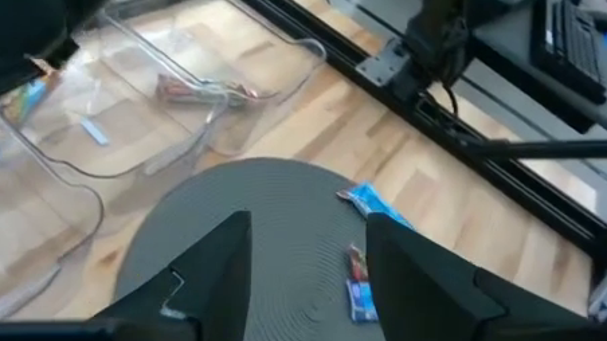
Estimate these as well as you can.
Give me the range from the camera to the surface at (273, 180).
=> approx. 51.6cm
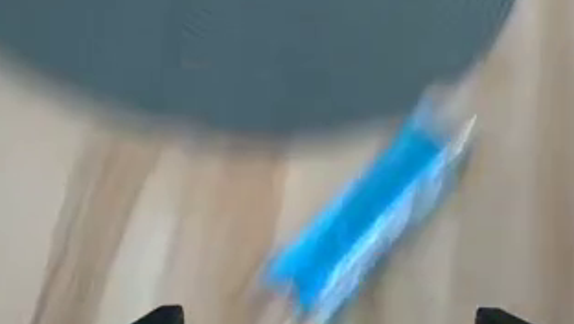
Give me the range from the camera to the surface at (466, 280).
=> approx. 28.4cm
